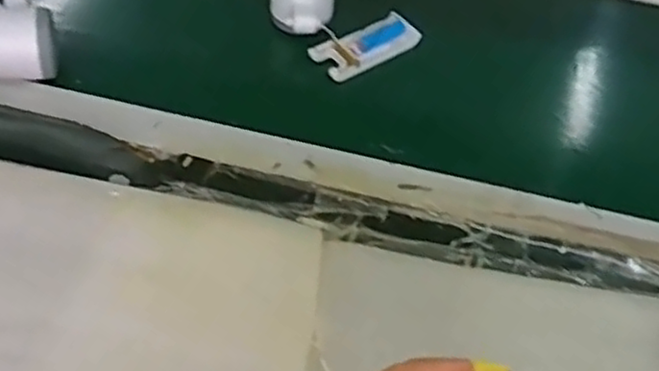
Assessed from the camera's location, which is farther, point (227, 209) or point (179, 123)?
point (179, 123)

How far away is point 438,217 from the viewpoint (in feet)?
1.743

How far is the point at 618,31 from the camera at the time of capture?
75.2 centimetres

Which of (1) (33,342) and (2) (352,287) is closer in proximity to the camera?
(1) (33,342)

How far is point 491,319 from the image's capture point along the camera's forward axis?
1.543 ft

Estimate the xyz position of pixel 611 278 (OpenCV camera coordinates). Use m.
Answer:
(0.205, 0.068, 0.507)

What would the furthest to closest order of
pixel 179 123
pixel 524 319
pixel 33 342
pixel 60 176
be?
pixel 179 123 > pixel 60 176 > pixel 524 319 > pixel 33 342

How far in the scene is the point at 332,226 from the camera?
0.512m

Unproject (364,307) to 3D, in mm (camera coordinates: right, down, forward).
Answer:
(24, 83, 470)

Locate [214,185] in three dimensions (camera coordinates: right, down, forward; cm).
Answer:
(-8.9, 0.1, 53.5)

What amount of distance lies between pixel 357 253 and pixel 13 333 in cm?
23.6

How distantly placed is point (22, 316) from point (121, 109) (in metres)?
0.215

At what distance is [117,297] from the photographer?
44.6 centimetres

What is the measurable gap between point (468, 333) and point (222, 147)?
0.242m

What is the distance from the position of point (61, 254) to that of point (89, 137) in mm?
115

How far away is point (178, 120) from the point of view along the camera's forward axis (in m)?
0.586

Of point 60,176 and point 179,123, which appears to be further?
point 179,123

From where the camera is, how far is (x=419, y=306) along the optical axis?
0.477 m

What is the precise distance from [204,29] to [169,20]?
0.162 ft

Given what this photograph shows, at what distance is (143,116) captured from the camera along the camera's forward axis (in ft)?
1.924

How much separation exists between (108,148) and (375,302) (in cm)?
24.6

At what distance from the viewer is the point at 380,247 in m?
0.505

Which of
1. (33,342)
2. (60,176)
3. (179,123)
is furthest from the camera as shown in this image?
(179,123)
